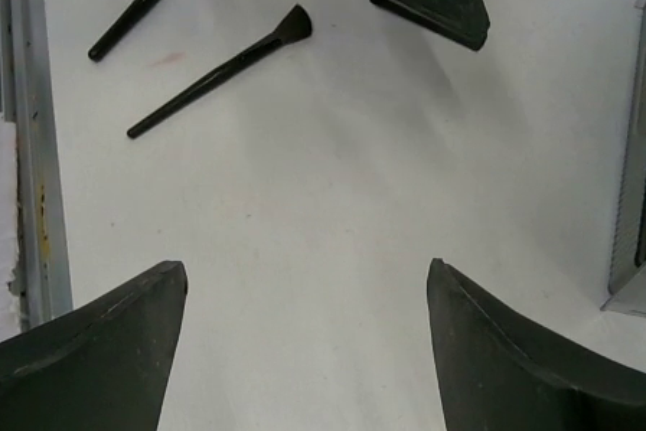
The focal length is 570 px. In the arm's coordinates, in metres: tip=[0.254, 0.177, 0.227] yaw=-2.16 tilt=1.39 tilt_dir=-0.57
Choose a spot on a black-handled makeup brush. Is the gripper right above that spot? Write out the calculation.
Black-handled makeup brush: pixel (294, 26)
Spot straight below the gripper: (357, 411)
Error right in the picture ≈ -0.046 m
Error up in the picture ≈ 0.301 m
Picture right, in the arm's axes = (cos(yaw), sin(yaw)) = (cos(-2.16), sin(-2.16)) = (-0.556, -0.831)
Picture up, in the arm's axes = (-sin(yaw), cos(yaw)) = (0.831, -0.556)
Move = error right · picture right + error up · picture up = -0.046 · (-0.556, -0.831) + 0.301 · (0.831, -0.556) = (0.276, -0.129) m
Target = tip + move = (0.254, 0.177) + (0.276, -0.129) = (0.530, 0.048) m
Length of the move = √(0.276² + (-0.129)²) = 0.305 m
Lined up (within 0.02 m)? 0.305 ≥ 0.02, so no
